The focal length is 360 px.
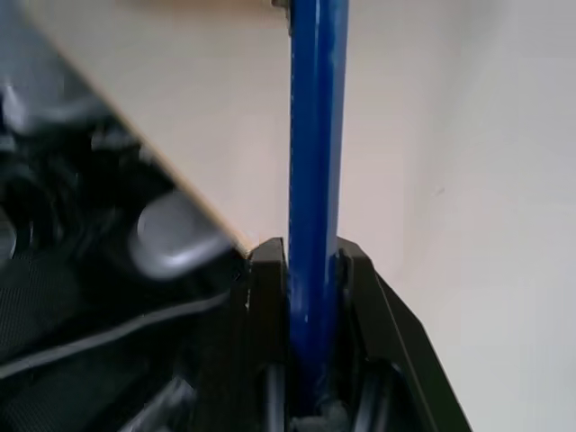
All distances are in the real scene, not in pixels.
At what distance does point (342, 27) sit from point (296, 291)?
0.051 meters

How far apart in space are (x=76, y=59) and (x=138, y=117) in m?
0.067

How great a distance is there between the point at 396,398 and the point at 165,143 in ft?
0.756

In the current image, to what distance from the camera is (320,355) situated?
0.069 metres

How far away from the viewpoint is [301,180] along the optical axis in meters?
0.068

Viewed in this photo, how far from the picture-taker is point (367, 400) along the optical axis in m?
0.062

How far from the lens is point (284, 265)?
8.0cm

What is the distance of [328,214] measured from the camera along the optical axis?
0.224ft

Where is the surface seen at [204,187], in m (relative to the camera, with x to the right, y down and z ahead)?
(-0.054, -0.018, 0.246)

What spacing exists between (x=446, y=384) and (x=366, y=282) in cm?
2.4

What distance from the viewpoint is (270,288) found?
0.073m

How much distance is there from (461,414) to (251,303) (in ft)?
0.130

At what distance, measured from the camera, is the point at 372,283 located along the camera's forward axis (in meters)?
0.075

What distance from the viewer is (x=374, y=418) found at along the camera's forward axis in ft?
0.205

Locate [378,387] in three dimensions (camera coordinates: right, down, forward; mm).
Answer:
(17, 30, 61)

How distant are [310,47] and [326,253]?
3.8cm

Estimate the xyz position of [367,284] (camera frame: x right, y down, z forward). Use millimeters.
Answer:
(18, 15, 75)

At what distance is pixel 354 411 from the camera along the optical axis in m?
0.065
